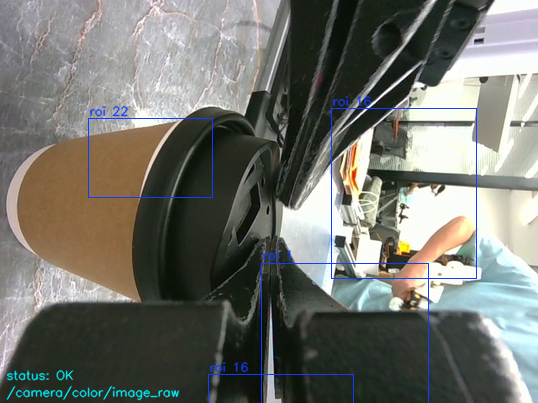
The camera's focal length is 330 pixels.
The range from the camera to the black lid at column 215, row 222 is 101 millimeters.
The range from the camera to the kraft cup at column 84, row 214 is 114 millimeters.
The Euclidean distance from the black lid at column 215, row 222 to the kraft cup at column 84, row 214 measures 50 millimeters.
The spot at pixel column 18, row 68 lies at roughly 144 millimeters from the camera.
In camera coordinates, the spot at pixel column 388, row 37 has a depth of 96 millimeters.
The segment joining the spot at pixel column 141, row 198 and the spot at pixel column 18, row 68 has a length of 104 millimeters.
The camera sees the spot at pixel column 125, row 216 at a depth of 103 millimeters.
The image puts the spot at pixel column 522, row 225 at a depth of 3846 millimeters.
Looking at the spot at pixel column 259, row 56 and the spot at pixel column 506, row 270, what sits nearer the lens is the spot at pixel column 259, row 56.
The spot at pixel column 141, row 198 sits 98 millimeters from the camera.
